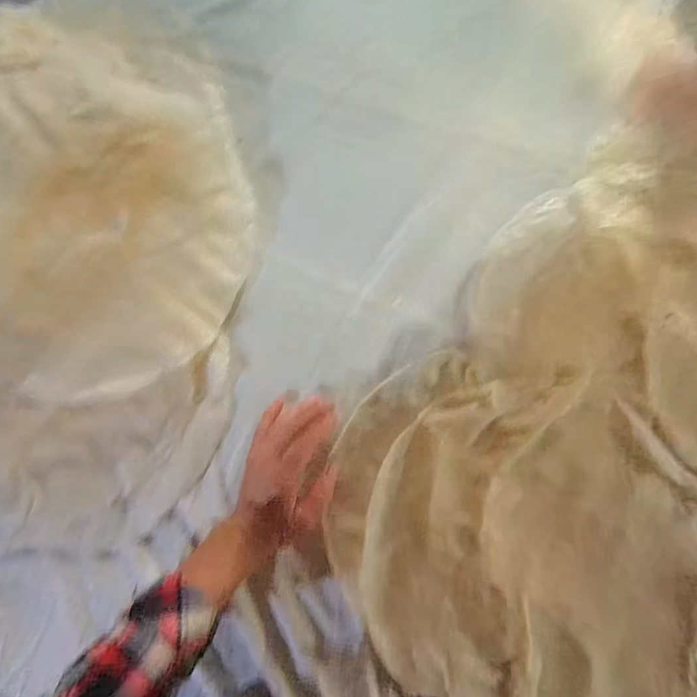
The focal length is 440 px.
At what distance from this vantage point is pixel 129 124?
0.422 meters

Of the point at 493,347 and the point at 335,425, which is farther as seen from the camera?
the point at 493,347

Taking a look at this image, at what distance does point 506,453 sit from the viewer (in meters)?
0.446

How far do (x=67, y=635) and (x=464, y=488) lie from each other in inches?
16.58

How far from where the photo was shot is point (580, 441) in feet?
1.485

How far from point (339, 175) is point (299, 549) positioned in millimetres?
397

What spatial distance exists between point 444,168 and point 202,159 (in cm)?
25.4

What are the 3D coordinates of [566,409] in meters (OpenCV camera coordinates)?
(0.207, 0.058, 0.454)

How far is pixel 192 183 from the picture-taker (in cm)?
43.5

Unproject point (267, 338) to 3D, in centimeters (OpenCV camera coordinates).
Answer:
(-8.8, -1.1, 45.3)

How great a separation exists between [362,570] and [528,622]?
0.155 m

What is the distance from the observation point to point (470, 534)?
0.433 meters

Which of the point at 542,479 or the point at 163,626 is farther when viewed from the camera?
the point at 542,479

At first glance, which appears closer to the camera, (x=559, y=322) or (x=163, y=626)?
(x=163, y=626)

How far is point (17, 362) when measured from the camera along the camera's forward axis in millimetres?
372

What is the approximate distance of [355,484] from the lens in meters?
0.434

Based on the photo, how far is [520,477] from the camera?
0.444m

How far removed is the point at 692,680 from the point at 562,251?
1.311 feet

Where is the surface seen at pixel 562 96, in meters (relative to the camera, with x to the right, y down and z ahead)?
(0.206, -0.248, 0.458)

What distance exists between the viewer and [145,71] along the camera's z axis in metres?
0.447

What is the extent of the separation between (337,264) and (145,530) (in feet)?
1.120
